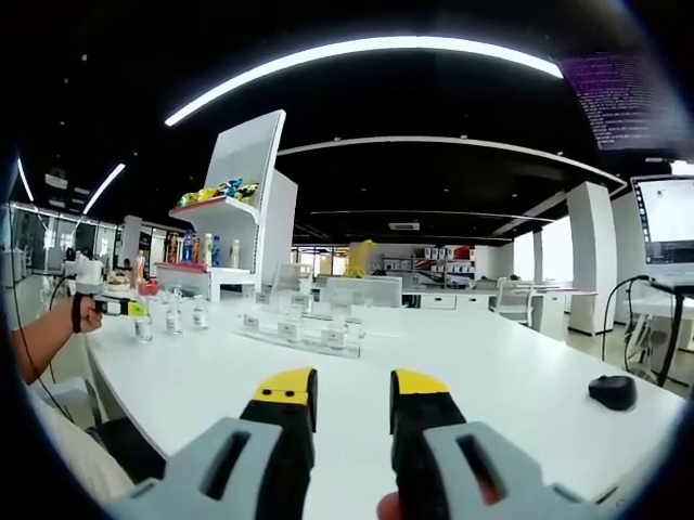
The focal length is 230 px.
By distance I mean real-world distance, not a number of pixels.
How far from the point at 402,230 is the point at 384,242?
1.873 ft

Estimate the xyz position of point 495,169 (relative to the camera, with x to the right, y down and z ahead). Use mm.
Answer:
(2410, -1587, 3195)

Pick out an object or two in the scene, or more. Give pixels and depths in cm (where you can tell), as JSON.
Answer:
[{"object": "black mouse", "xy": [613, 391]}, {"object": "rack", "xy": [295, 328], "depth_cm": 49.2}]

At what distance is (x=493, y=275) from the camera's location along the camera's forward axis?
525.1 cm

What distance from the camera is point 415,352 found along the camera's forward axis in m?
0.49

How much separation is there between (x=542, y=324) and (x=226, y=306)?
122.86 inches

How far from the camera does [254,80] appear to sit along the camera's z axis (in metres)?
1.41

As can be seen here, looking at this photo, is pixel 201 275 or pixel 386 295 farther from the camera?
pixel 386 295

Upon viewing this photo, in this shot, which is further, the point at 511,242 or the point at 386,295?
the point at 511,242

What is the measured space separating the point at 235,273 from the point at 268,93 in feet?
7.81

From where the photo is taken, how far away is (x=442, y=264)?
18.025 feet

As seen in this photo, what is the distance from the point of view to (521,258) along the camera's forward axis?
5036 mm

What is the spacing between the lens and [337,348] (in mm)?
459

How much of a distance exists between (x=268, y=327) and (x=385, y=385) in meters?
0.32

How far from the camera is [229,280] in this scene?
1077 millimetres

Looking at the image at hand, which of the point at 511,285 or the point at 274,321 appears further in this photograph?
the point at 511,285

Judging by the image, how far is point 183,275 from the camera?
3.333 ft

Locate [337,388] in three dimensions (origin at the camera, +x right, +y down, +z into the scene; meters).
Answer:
(-0.027, 0.194, 0.308)
